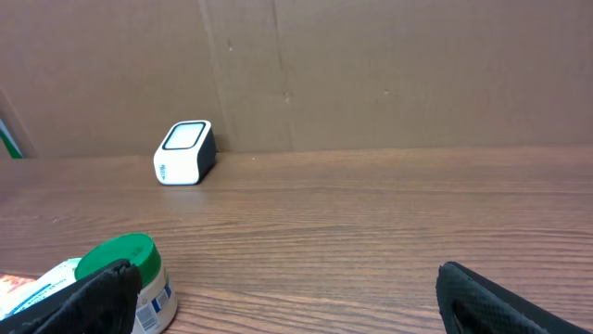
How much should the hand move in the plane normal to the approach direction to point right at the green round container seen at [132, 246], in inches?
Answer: Left: 5.9 inches; down: 4.4 inches
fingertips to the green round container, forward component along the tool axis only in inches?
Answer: About 5.8 inches
